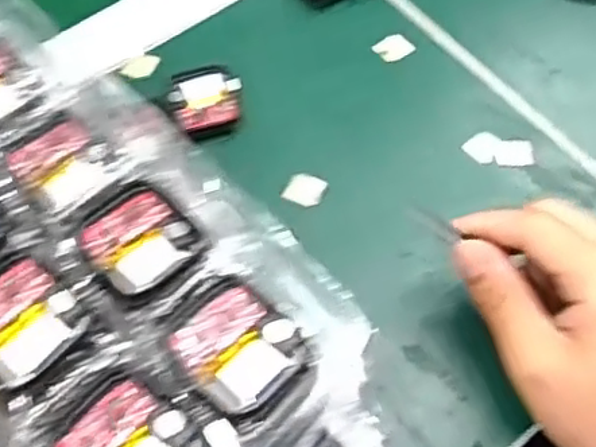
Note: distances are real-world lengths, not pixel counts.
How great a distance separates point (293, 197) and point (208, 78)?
0.292ft

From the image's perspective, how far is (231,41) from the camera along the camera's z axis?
1.512ft

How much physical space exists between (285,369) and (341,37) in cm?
26.3

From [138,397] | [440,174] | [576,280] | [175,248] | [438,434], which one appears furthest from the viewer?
[440,174]

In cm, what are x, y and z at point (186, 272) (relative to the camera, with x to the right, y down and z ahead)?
(-3.9, 1.7, 27.8)

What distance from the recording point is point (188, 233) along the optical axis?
286 millimetres

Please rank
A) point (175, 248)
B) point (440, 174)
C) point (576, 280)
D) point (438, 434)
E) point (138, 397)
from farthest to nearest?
1. point (440, 174)
2. point (438, 434)
3. point (576, 280)
4. point (175, 248)
5. point (138, 397)

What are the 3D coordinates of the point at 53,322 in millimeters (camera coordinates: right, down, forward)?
(-82, 33, 266)

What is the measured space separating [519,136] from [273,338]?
0.226 m

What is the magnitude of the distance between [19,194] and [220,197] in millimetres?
79

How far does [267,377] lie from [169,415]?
0.033 m

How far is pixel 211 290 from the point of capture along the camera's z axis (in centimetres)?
27.3

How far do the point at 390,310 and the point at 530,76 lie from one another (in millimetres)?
174

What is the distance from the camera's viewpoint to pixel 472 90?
1.454 feet

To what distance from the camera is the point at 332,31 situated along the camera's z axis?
0.467m

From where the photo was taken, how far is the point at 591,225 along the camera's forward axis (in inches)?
13.04

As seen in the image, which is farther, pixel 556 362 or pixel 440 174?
pixel 440 174

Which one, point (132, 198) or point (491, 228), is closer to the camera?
point (132, 198)

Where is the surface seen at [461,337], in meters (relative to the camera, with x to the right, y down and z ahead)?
(0.079, 0.055, 0.378)

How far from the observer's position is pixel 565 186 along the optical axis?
1.357 feet

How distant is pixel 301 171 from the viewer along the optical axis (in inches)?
16.80

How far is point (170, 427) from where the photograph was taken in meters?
0.248

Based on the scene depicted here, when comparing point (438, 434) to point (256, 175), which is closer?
point (438, 434)
